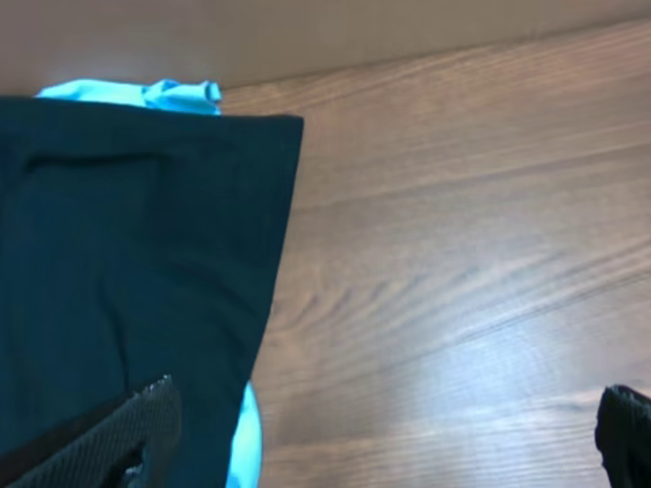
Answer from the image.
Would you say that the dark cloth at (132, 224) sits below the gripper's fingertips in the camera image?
no
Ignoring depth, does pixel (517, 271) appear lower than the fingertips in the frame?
no
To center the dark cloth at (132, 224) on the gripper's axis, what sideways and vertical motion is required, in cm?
23.9 to the left and 8.8 down
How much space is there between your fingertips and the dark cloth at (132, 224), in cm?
39.3
